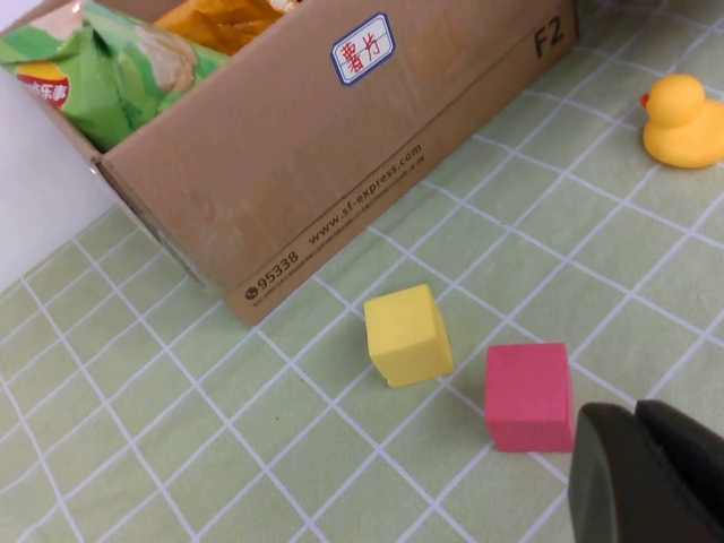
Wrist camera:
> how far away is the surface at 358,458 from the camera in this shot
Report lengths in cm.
34.4 cm
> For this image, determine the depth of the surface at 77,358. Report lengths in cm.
45.5 cm
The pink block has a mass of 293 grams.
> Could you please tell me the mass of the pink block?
The pink block has a mass of 293 grams.
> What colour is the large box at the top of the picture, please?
The large box is brown.
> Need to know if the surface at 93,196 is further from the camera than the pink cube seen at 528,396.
yes
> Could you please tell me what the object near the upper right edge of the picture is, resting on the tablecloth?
A toy rubber duck.
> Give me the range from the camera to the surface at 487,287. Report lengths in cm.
38.1 cm
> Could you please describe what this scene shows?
A light green surface with a grid of white lines holds two coloured blocks and a small toy duck. Behind them is a cardboard box with snack packets inside it. Part of a dark gripper is visible at the lower right corner.
